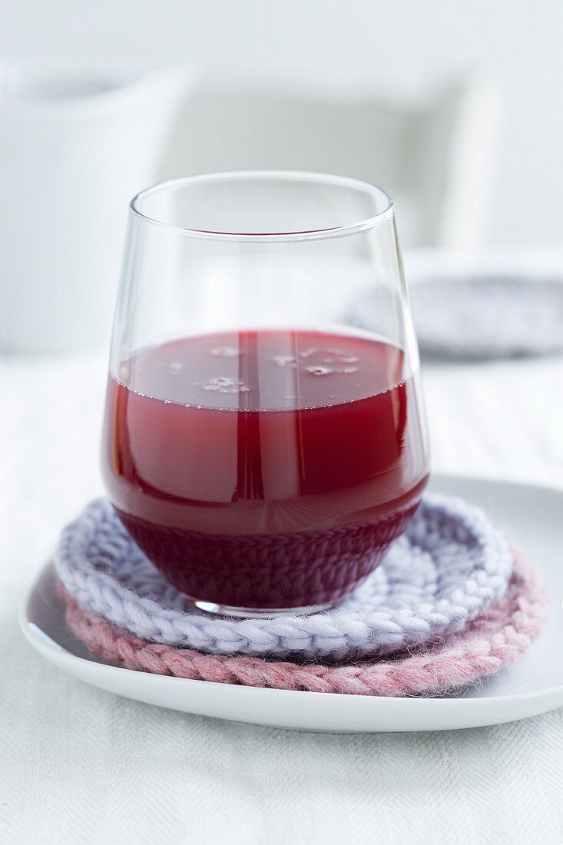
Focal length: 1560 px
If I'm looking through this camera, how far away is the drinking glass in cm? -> 38.8
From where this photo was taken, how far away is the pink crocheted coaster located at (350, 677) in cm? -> 37.6
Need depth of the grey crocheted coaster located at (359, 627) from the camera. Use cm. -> 38.6
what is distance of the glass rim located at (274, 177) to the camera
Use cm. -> 44.1
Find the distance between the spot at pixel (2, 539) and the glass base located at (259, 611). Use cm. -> 11.8
